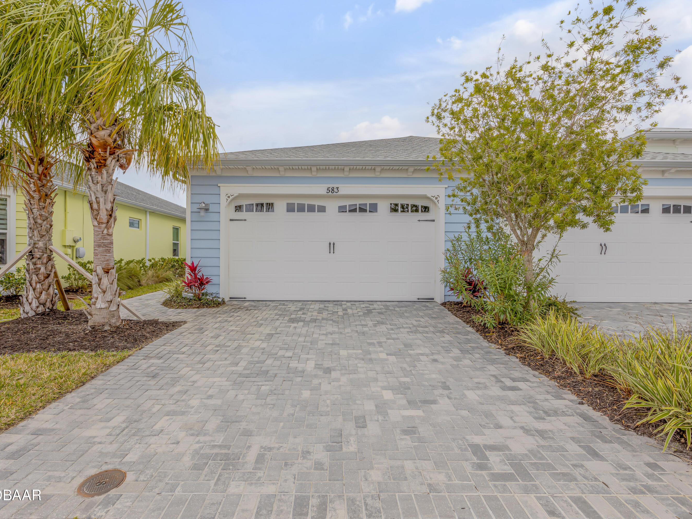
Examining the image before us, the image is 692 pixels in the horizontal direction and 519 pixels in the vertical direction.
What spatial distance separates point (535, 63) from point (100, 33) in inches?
228

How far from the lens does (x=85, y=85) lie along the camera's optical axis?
3738 mm

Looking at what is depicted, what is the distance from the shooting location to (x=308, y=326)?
5474mm

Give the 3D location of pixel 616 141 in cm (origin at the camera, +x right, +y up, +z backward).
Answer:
(361, 157, -467)

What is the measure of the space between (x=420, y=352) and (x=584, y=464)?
7.23 feet

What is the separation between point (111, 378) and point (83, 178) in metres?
6.55

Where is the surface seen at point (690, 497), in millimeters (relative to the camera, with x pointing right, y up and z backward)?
(1839, -1275, -1887)

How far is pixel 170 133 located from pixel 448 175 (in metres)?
4.16

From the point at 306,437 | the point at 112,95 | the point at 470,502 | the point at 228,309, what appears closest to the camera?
the point at 470,502

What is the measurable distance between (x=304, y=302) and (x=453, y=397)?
15.8ft

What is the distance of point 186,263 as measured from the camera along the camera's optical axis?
23.4ft

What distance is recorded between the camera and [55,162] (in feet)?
17.1

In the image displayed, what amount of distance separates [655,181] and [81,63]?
1032 centimetres

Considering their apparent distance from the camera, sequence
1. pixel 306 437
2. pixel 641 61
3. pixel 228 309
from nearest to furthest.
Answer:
pixel 306 437, pixel 641 61, pixel 228 309

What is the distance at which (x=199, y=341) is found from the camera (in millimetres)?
4562

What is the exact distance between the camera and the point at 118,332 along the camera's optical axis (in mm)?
4610

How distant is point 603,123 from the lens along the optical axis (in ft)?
16.0

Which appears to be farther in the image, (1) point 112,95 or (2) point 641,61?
(2) point 641,61

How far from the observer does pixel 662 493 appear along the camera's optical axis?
6.27 feet

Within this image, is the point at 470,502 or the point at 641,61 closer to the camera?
the point at 470,502

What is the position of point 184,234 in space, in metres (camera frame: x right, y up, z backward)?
(-7.86, 1.22, -15.99)

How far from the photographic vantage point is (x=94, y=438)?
88.7 inches

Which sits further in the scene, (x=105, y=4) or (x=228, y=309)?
(x=228, y=309)
